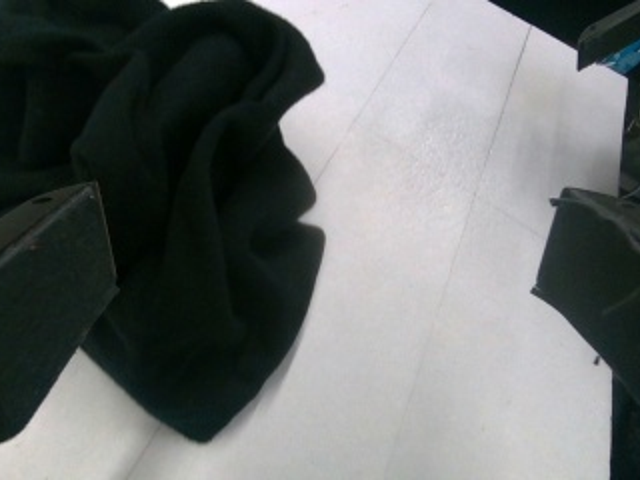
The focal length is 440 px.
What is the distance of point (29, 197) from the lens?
154 millimetres

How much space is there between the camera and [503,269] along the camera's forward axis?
0.267 m

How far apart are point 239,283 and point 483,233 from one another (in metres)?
0.181

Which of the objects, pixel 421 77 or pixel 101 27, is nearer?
pixel 101 27

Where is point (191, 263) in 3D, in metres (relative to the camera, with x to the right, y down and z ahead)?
(-0.041, 0.007, 0.135)

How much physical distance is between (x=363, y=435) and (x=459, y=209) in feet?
0.504

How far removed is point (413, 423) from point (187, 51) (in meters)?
0.183

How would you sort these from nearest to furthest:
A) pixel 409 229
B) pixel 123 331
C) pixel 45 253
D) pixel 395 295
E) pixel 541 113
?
1. pixel 45 253
2. pixel 123 331
3. pixel 395 295
4. pixel 409 229
5. pixel 541 113

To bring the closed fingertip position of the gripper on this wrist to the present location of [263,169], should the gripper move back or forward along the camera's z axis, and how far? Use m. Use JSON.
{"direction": "forward", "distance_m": 0.055}

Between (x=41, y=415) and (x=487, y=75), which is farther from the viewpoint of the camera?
(x=487, y=75)

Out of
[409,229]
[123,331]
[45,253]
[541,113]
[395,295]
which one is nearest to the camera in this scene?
[45,253]

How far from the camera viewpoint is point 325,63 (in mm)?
304

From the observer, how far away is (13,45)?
0.141m

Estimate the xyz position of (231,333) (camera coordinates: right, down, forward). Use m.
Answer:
(-0.030, 0.032, 0.146)

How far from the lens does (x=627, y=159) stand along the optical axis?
2.752ft

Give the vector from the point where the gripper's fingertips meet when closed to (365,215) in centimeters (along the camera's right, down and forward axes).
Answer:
(2.7, -1.0, 14.3)

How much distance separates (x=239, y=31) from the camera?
155 mm

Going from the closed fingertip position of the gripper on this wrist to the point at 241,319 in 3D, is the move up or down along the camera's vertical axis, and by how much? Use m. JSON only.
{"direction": "down", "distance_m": 0.034}

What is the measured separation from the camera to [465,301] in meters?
0.246

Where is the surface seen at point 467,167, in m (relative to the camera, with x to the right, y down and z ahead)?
(0.100, -0.050, 0.302)

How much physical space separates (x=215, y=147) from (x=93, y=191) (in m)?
0.060

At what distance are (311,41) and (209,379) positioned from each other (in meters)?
0.250

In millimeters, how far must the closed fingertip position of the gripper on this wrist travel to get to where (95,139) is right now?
66

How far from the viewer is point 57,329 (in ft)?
0.224

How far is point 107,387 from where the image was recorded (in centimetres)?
16.5

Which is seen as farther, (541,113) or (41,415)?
(541,113)
